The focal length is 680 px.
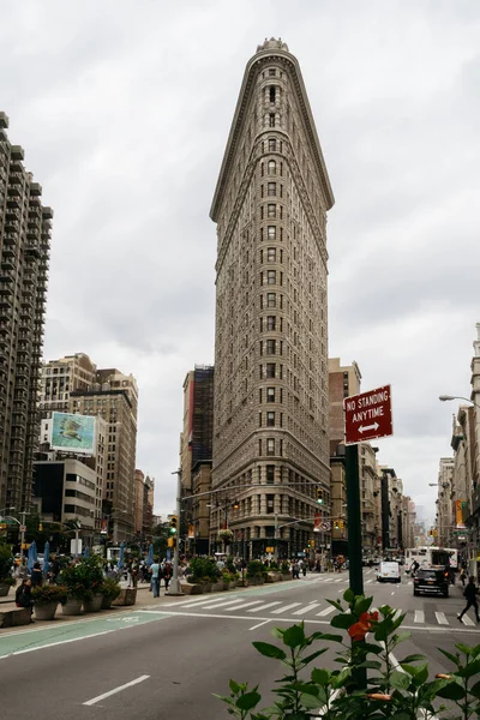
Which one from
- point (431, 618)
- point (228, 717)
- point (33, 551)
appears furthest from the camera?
point (33, 551)

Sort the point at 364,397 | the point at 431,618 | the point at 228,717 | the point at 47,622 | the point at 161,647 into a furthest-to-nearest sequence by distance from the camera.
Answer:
the point at 431,618, the point at 47,622, the point at 161,647, the point at 228,717, the point at 364,397

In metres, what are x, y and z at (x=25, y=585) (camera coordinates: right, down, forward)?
(-7.26, 7.63, 23.00)

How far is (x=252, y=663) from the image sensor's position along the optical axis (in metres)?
15.2

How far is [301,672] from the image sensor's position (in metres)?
13.7

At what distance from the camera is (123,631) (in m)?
20.6

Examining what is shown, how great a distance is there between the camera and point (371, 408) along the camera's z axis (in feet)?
19.9

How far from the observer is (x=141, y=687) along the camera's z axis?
40.2 ft

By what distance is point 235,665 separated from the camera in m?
14.8

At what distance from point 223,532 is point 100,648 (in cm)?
4684

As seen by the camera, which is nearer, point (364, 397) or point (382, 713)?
point (382, 713)

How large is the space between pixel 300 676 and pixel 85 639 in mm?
7707

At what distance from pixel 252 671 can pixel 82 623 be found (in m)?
10.3

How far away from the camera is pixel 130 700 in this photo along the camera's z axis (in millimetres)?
11164

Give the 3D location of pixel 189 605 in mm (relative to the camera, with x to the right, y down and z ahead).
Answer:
(-2354, 11325, 31297)

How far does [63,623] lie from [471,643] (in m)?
12.8

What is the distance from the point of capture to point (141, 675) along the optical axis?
44.1 feet

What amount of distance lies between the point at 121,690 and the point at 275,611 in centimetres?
1826

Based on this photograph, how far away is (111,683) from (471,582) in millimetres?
18724

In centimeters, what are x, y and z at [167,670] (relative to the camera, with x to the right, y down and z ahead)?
(-151, 646, 1412)

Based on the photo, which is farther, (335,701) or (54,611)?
(54,611)

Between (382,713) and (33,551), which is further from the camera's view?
(33,551)

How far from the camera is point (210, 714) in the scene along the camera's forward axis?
1034 centimetres
